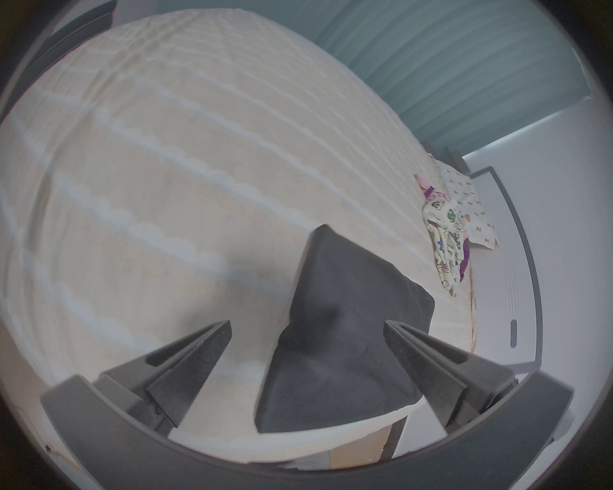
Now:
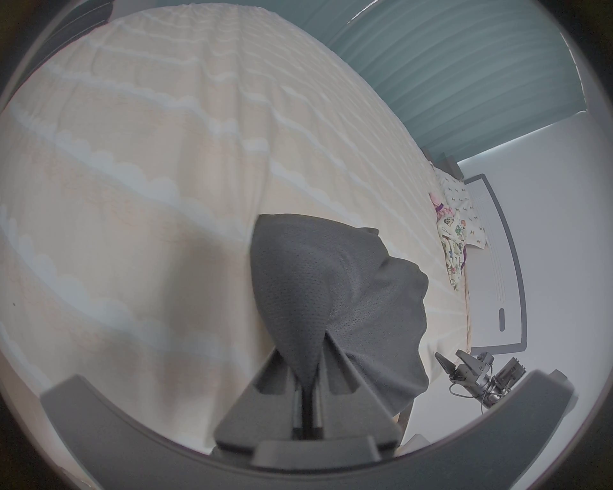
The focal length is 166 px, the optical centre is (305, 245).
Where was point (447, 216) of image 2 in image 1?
[437, 199]
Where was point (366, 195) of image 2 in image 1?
[220, 132]
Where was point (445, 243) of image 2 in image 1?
[433, 231]
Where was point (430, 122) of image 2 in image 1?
[428, 112]
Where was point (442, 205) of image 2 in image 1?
[432, 188]
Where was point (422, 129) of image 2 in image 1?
[421, 120]
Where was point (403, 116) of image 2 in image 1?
[399, 108]
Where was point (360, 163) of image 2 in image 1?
[237, 107]
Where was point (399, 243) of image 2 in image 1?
[288, 195]
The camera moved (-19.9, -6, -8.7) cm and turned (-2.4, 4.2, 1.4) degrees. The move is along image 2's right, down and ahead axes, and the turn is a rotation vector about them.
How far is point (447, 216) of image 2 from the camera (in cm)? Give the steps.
Same point in image 1: (437, 199)
Lens distortion: too large to triangulate
Estimated depth ≈ 56.3 cm
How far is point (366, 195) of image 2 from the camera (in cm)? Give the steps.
Same point in image 1: (220, 132)
Lens distortion: too large to triangulate
Estimated depth ≈ 22.7 cm
